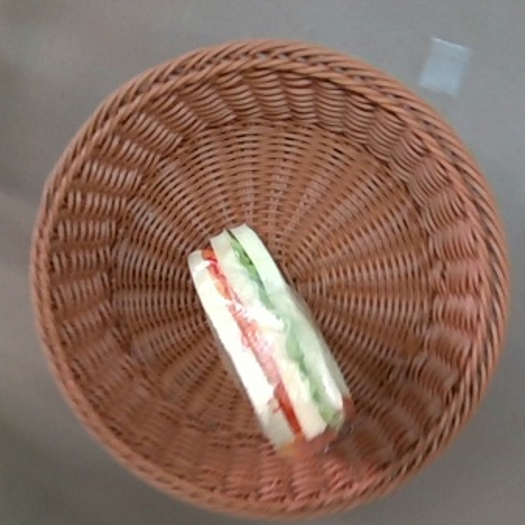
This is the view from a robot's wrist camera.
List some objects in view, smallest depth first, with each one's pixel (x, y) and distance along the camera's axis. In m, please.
- wrapped sandwich: [298, 393], 0.319 m
- brown wicker basket: [374, 209], 0.392 m

